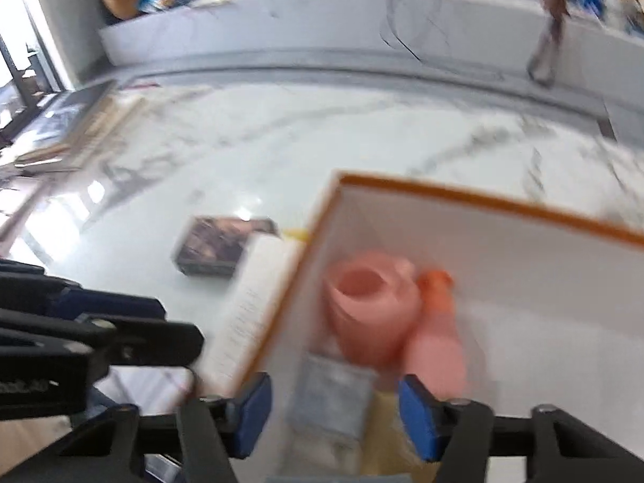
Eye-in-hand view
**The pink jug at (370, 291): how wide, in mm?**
approximately 59 millimeters

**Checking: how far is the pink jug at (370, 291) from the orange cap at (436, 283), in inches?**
approximately 2.4 inches

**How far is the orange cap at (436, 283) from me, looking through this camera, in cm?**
approximately 29.2 centimeters

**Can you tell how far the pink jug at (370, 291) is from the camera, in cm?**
approximately 26.2 centimeters

